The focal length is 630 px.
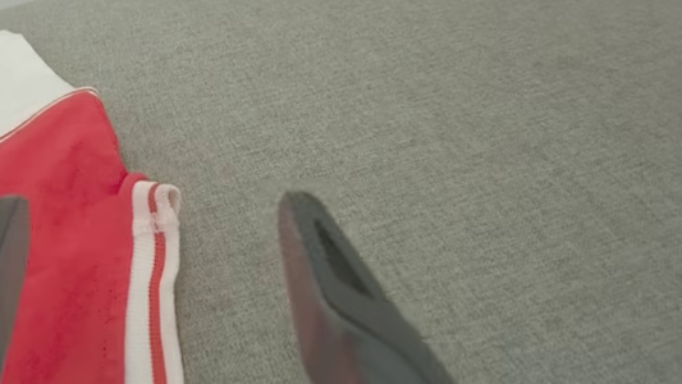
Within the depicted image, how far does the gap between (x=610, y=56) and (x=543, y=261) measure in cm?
10.9

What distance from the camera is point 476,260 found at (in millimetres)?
178

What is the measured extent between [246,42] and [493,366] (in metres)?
0.171

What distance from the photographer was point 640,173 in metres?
0.203

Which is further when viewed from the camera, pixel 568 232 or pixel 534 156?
pixel 534 156

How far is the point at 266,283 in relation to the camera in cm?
16.9

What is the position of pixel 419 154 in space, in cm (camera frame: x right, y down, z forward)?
(2.3, -1.2, 21.0)

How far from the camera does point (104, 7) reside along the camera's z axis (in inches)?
12.21

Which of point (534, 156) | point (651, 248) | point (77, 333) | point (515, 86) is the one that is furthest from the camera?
point (515, 86)

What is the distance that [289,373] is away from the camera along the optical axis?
15.1cm

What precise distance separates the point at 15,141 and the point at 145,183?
0.204ft

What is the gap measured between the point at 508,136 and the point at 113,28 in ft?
0.607

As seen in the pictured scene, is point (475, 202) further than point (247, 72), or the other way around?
point (247, 72)

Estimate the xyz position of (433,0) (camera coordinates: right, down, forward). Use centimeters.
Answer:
(3.9, -8.5, 29.4)

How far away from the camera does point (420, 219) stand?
188mm

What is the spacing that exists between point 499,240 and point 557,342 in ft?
0.108

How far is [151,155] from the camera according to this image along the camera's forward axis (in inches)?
8.15

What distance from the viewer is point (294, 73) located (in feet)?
0.808

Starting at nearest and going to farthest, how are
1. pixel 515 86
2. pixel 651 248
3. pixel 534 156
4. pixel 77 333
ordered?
pixel 77 333 → pixel 651 248 → pixel 534 156 → pixel 515 86

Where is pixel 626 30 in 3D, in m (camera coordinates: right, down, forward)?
(0.104, -0.062, 0.268)

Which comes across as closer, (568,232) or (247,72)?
(568,232)

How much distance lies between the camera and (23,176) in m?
0.192

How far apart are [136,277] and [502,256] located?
97 millimetres
